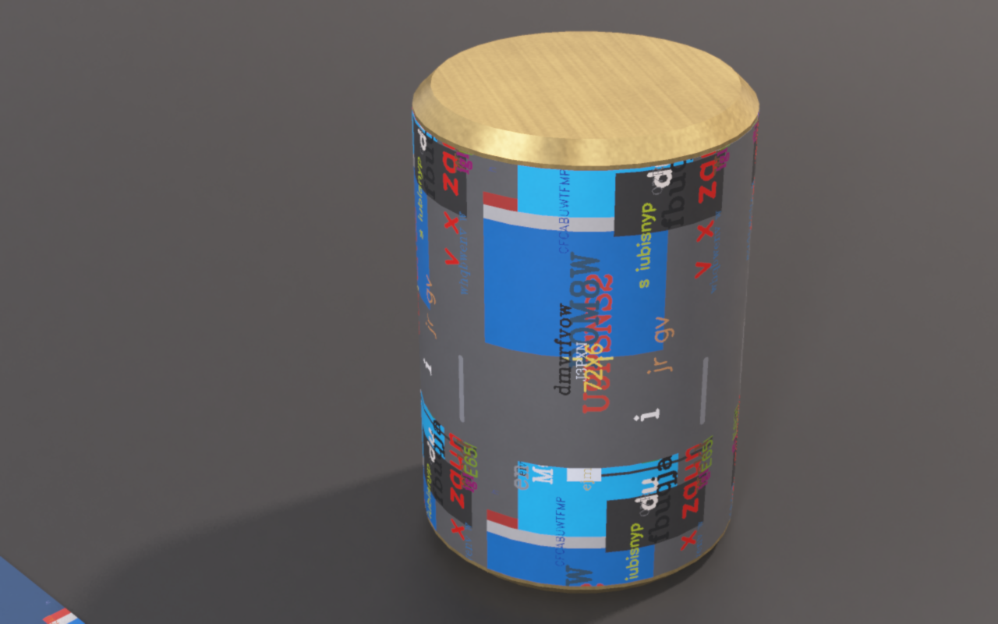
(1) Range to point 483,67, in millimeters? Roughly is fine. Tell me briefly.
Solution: From where the picture was taken, point 483,67 is about 377 mm away.
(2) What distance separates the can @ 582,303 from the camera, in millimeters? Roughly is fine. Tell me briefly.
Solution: From the lens, the can @ 582,303 is about 352 mm away.
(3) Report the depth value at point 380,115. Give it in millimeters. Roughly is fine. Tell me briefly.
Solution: In this image, the depth of point 380,115 is roughly 654 mm.
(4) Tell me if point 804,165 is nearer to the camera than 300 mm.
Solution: No
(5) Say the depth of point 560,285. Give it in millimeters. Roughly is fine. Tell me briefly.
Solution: Point 560,285 appears at a camera distance of 351 mm.
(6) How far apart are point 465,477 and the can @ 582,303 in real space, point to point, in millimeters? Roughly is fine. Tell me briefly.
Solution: The straight-line distance between point 465,477 and the can @ 582,303 is 56 mm.
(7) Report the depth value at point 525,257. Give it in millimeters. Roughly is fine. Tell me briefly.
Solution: Point 525,257 appears at a camera distance of 350 mm.
